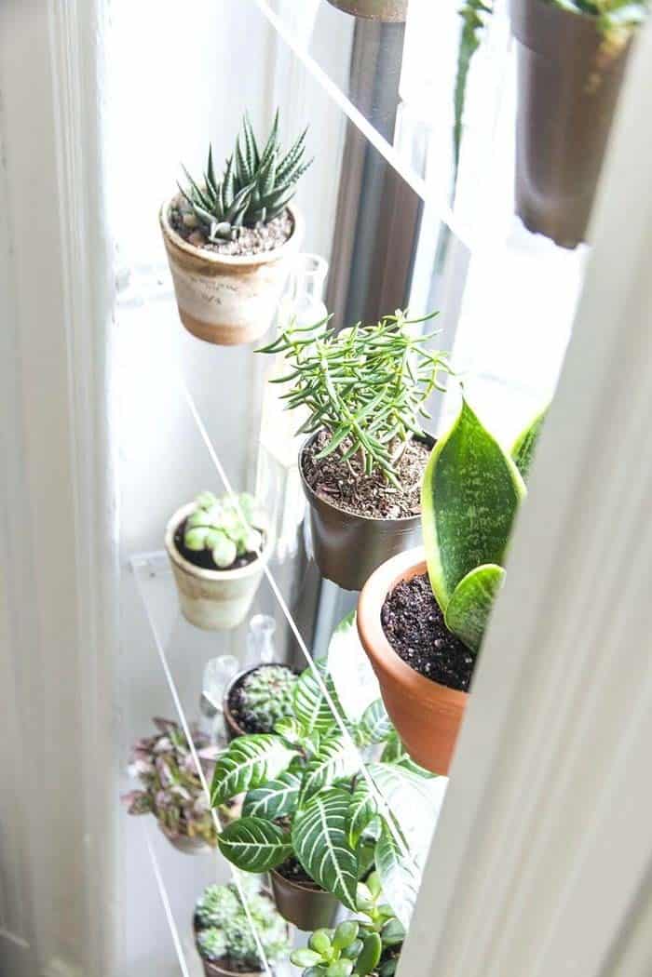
Need depth of the terracotta pot at <400, 682> from the camera. I need it in metres. Round it.

1.0 meters

Quick one: depth of the black plastic pot at <356, 538> in metres? Round it.

1.2 meters

closer one? the spot at <243, 458> / the spot at <576, 624>

The spot at <576, 624>

Compute the norm of the vector from the black plastic pot at <356, 538> to the spot at <576, 624>. I need it in metres. Round it.

0.4 meters

closest to cam between the spot at <33, 460> and the spot at <214, 223>?

The spot at <214, 223>

